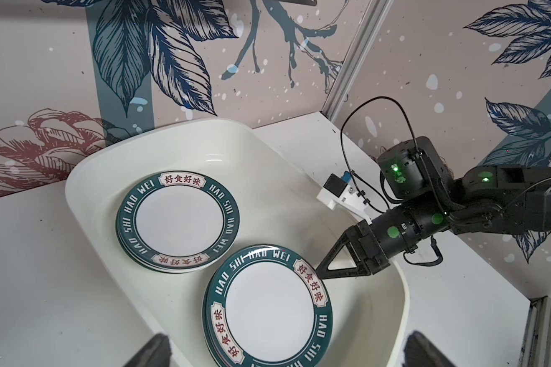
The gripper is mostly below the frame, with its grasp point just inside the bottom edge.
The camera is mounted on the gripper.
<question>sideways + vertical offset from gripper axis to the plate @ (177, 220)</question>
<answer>Move 17.1 cm left and 16.7 cm down.</answer>
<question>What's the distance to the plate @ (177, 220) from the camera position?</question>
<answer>45.8 cm from the camera.</answer>
